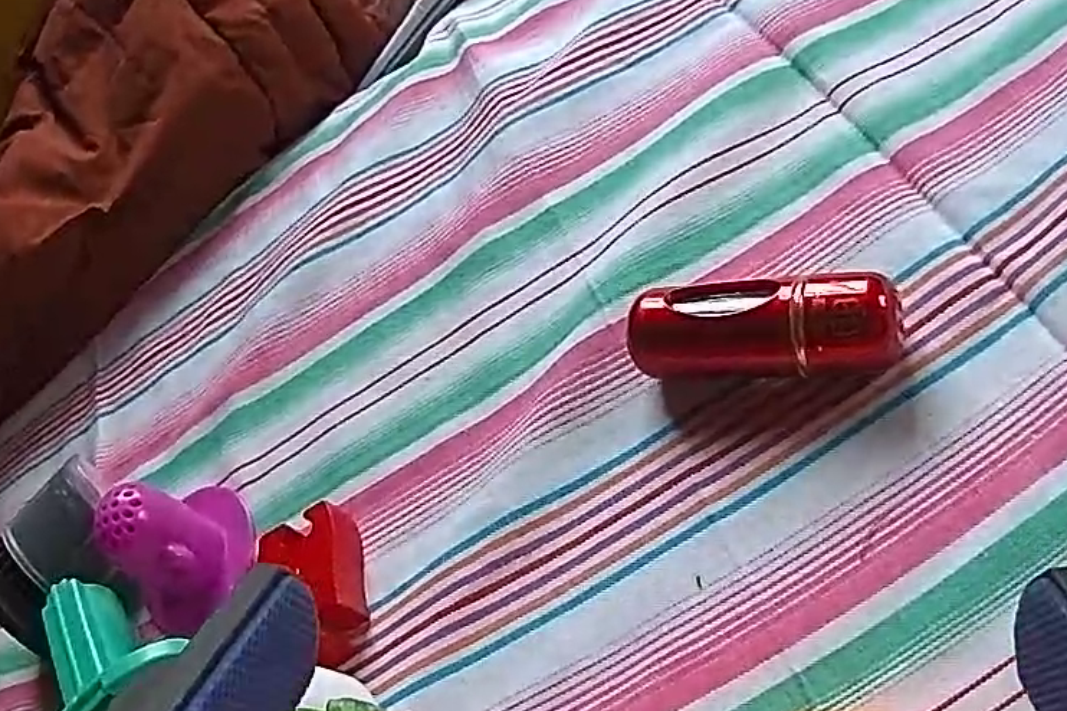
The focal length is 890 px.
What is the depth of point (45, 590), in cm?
24.3
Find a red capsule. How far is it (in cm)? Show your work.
Position in the image: (764, 327)
Edges: (626, 335), (901, 322)
Apparent size = sqrt((901 - 626)^2 + (335 - 322)^2) = 275 px
True size: about 7.3 cm
Distance from the camera = focal length * true size / apparent size = 890 * 7.3 / 275 = 23.6 cm
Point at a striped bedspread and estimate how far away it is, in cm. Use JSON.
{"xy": [972, 114], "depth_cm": 26.5}
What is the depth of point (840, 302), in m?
0.215
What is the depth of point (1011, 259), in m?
0.231
